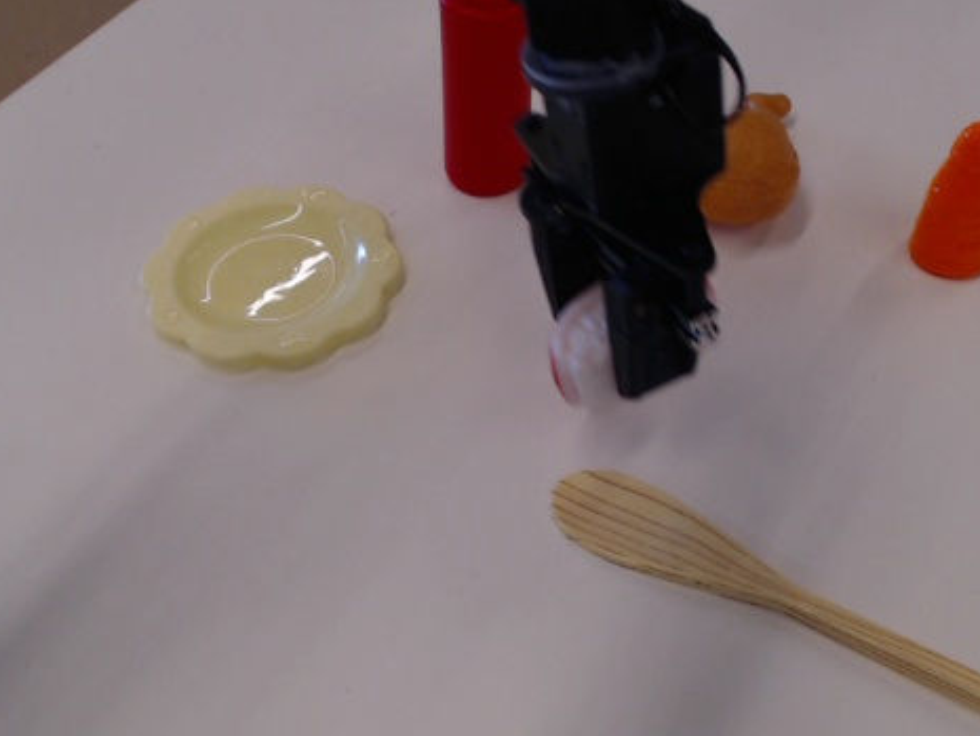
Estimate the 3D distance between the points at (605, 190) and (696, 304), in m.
0.042
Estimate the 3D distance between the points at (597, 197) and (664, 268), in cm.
2.8
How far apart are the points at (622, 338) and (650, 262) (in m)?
0.027
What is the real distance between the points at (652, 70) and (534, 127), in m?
0.073
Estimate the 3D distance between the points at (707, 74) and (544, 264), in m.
0.089
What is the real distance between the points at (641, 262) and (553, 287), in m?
0.060
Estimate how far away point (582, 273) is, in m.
0.429
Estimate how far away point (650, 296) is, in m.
0.373
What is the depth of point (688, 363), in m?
0.409
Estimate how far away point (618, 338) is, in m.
0.389
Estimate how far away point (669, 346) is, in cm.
40.4
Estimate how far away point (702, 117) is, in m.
0.371
